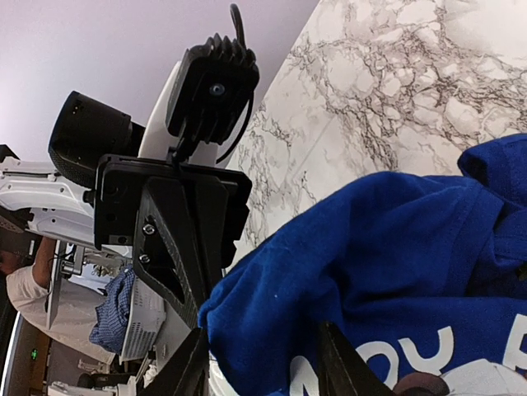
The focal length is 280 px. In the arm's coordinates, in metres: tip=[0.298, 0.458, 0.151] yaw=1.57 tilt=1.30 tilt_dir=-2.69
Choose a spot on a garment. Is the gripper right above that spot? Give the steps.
Garment: at (408, 260)
Going straight down, the gripper lands at: (260, 340)
Offset right in the image ≈ 0.037 m
Offset up in the image ≈ 0.027 m
Image right, in the arm's axes = (cos(yaw), sin(yaw)) = (cos(1.57), sin(1.57)) = (0.001, 1.000)
Image up, in the arm's axes = (-sin(yaw), cos(yaw)) = (-1.000, 0.001)
Move = offset right × image right + offset up × image up = 0.037 × (0.001, 1.000) + 0.027 × (-1.000, 0.001) = (-0.027, 0.037) m
Goal = tip + move = (0.298, 0.458) + (-0.027, 0.037) = (0.271, 0.495) m
Distance to move = √((-0.027)² + 0.037²) = 0.046 m
Lined up (within 0.02 m)? 0.046 ≥ 0.02, so no
